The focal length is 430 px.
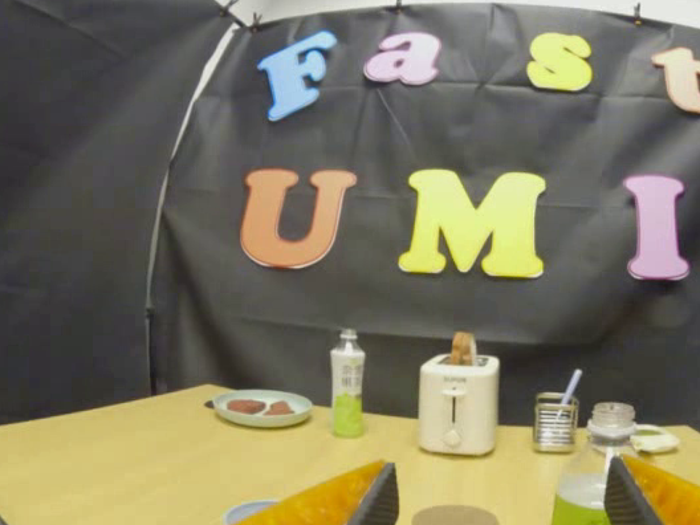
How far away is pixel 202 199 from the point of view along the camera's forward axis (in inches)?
47.22

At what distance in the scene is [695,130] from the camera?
790 mm

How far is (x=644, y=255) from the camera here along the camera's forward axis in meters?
0.78

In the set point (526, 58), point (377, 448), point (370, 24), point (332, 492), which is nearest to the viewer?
point (332, 492)

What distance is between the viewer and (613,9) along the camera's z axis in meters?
1.01

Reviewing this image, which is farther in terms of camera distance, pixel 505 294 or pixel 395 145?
pixel 395 145

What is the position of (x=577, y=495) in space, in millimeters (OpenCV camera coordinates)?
(108, 142, 169)

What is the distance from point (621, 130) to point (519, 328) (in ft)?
2.13

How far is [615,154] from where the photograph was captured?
0.88m

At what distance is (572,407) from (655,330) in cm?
36.9

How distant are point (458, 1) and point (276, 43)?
65.0cm

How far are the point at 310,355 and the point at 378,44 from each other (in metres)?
1.06

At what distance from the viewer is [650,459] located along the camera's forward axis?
1.514 ft

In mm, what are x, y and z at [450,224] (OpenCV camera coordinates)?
(229, -101, 971)

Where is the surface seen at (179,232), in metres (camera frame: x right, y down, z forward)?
(-0.516, -0.104, 1.184)

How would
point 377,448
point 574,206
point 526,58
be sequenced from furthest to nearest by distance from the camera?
1. point 526,58
2. point 574,206
3. point 377,448

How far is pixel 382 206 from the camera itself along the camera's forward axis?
1036 mm

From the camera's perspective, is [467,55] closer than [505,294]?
No

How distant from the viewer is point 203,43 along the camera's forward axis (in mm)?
1298

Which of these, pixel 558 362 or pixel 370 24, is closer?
pixel 558 362

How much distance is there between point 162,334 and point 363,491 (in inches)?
46.43

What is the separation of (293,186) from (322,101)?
314mm

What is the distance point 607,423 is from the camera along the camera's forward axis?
177mm
